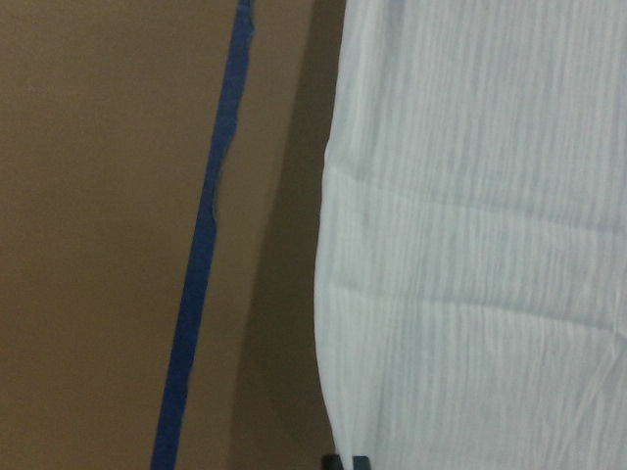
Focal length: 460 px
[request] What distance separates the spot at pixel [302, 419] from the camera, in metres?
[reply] 0.191 metres
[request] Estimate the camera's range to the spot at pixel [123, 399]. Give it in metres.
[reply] 0.190 metres
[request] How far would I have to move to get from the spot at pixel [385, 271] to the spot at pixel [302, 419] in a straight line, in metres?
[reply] 0.071 metres
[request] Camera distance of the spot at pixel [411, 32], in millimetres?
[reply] 205 millimetres
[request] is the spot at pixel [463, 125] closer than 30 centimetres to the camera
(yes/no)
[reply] Yes
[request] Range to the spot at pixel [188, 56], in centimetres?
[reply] 20.2 centimetres
